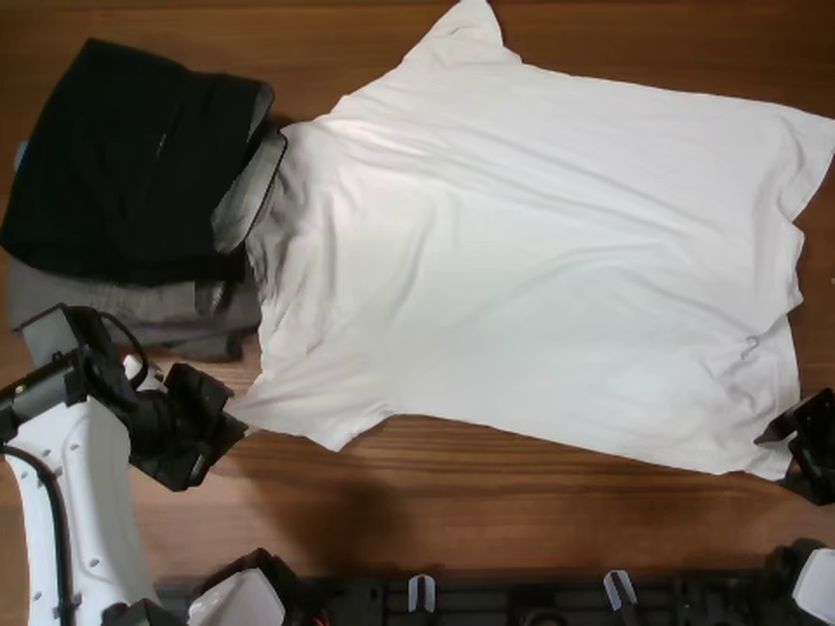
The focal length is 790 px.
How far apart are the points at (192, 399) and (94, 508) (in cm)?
25.5
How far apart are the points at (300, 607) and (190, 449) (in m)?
0.180
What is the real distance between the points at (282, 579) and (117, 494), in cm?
23.6
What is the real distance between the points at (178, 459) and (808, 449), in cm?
59.7
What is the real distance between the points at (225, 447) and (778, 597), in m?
0.522
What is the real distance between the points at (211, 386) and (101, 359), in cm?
14.2
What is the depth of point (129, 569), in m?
0.455
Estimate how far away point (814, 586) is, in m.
0.651
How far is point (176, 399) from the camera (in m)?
0.695
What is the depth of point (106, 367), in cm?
58.0
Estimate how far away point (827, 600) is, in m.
0.622
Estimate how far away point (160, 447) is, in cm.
66.7
